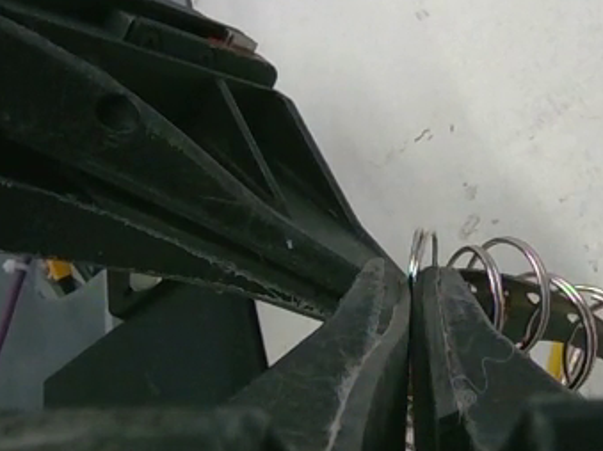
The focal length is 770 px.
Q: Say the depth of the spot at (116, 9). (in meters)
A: The camera is 0.206 m from the spot at (116, 9).
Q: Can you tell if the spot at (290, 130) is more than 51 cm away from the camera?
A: no
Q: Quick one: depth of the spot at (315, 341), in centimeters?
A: It's roughly 10.2 cm from the lens.
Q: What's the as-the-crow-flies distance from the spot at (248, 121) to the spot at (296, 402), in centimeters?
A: Around 14.9 cm, point to point.
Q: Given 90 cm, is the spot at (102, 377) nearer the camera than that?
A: yes
